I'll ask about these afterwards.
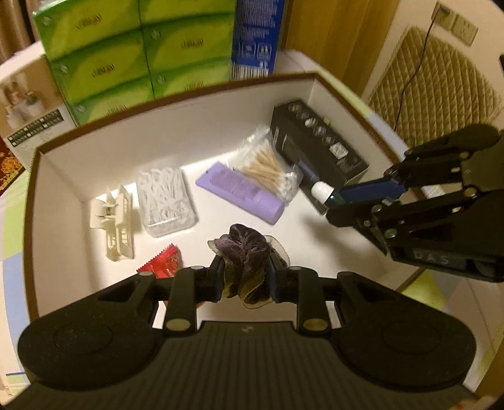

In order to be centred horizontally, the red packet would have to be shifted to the right.
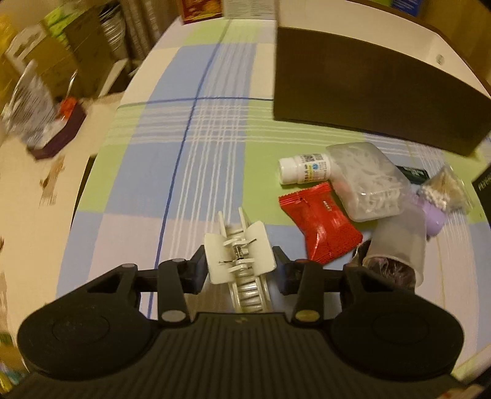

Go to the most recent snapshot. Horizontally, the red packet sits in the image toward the right.
